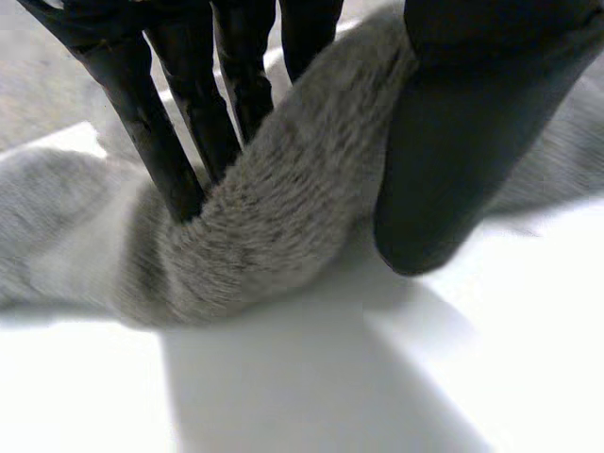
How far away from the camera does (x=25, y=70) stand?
571 mm

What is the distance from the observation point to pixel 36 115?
0.60 metres

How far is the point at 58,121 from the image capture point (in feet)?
2.02

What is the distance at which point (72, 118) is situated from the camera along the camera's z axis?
62.3 centimetres

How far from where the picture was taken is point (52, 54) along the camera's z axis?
57.8 cm

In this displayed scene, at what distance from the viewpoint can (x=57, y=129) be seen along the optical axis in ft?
2.03

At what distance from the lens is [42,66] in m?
0.58
